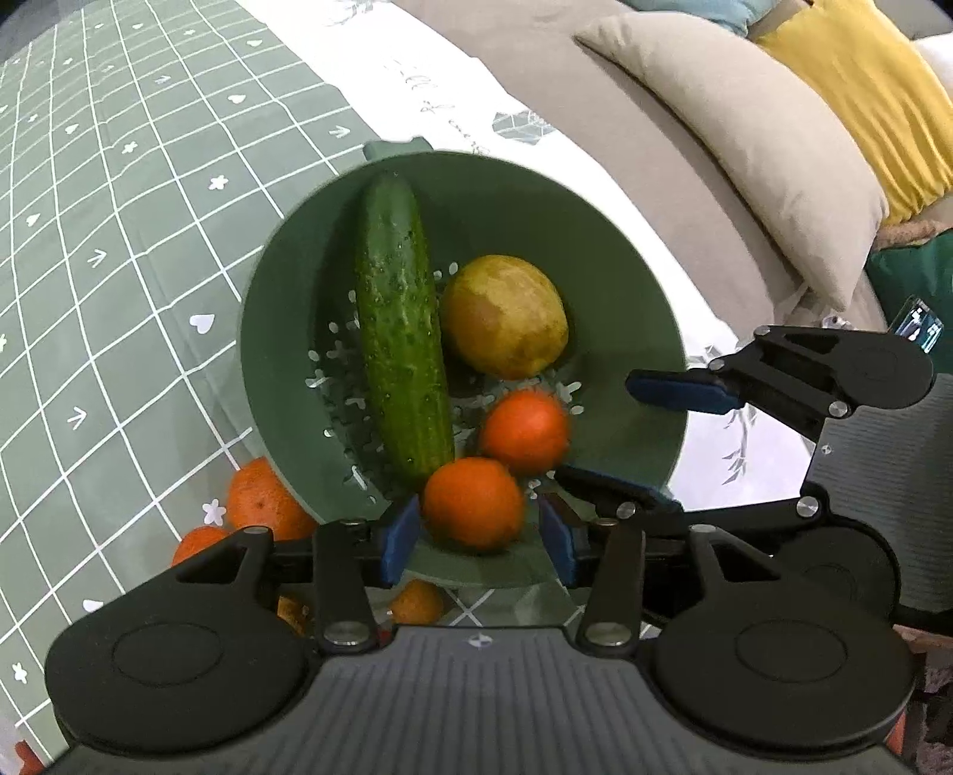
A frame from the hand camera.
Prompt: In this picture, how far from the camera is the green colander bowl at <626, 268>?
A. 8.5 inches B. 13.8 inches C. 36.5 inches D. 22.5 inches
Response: A

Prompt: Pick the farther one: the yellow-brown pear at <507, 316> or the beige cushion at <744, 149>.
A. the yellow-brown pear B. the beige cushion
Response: B

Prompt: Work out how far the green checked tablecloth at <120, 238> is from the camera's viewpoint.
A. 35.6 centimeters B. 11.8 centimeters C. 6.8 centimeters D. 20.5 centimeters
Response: D

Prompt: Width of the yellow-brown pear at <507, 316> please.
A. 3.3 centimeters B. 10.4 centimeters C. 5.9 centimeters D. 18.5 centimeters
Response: C

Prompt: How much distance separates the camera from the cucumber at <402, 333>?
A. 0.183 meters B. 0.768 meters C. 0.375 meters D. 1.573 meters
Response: A

